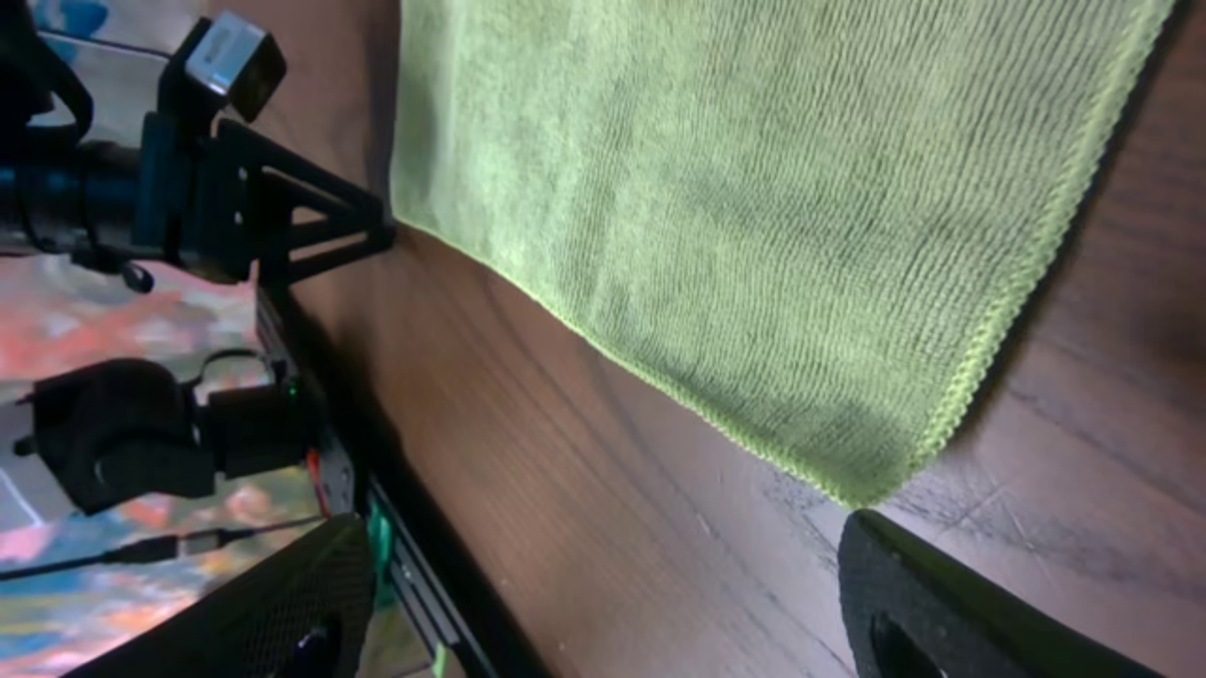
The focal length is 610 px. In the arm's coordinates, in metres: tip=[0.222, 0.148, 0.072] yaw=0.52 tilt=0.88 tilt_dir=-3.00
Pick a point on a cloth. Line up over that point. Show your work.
Cloth: pixel (767, 179)
Spot straight below the gripper: (862, 444)
Error right in the image: about -0.030 m
Error up in the image: about 0.067 m
Image right, in the arm's axes = (cos(yaw), sin(yaw)) = (cos(0.52), sin(0.52)) = (0.868, 0.497)
Image up, in the arm's axes = (-sin(yaw), cos(yaw)) = (-0.497, 0.868)
Move = error right * image right + error up * image up = -0.030 * (0.868, 0.497) + 0.067 * (-0.497, 0.868) = (-0.059, 0.043) m
Goal = tip + move = (0.222, 0.148) + (-0.059, 0.043) = (0.163, 0.191) m
Distance to move = sqrt((-0.059)^2 + 0.043^2) = 0.073 m
Lined up already (within 0.02 m)? 0.073 >= 0.02, so no
